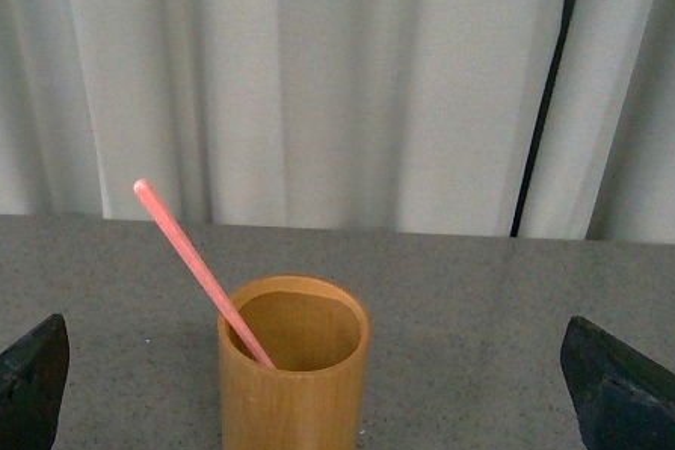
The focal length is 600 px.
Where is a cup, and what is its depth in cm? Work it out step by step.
Location: (292, 416)
Endpoints: (221, 403), (361, 403)
Apparent size = 361 − 221 = 140 px
Real size ≈ 7.6 cm
Depth = focal length × real size / apparent size = 600 × 7.6 / 140 = 32.6 cm
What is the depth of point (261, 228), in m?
0.647
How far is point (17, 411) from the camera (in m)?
0.081
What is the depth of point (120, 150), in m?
0.619
